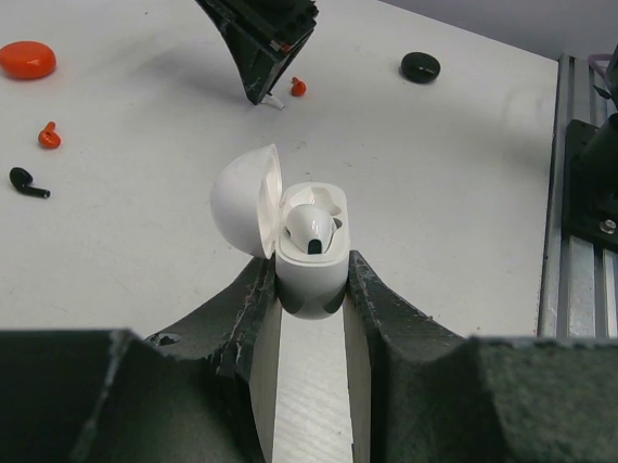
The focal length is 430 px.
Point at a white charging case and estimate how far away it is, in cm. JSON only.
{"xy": [250, 205], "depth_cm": 11.1}
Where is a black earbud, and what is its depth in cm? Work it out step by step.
Position in the image: (20, 177)
Edge pixels: (11, 171), (41, 197)
Size in the image = √((41 − 11)² + (197 − 171)²) = 40 px
Physical size ≈ 3.0 cm
Distance = focal length × physical size ÷ size in the image = 430 × 3.0 ÷ 40 = 32.2 cm
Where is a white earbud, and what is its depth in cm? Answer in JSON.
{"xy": [310, 226], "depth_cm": 11.5}
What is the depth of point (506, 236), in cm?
36.8
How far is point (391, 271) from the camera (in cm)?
32.5
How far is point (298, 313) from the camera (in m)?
0.121
